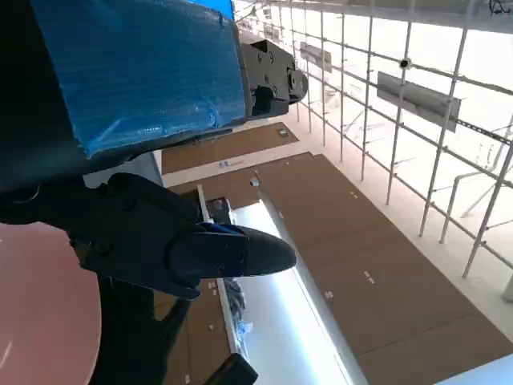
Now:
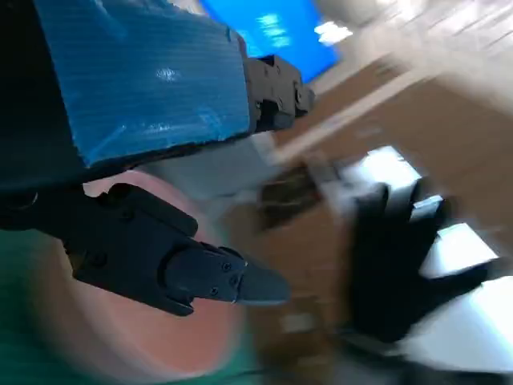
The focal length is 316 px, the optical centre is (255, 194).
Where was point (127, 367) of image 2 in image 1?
out of view
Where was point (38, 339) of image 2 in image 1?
out of view
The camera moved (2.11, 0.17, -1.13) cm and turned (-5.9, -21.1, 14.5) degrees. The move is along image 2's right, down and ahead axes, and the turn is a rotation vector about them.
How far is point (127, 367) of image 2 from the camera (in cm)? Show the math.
Same point in image 1: out of view, so can't triangulate
Depth by eye ≈ 21.7 cm
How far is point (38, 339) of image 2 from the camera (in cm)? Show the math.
Same point in image 1: out of view, so can't triangulate
Depth by eye ≈ 25.0 cm
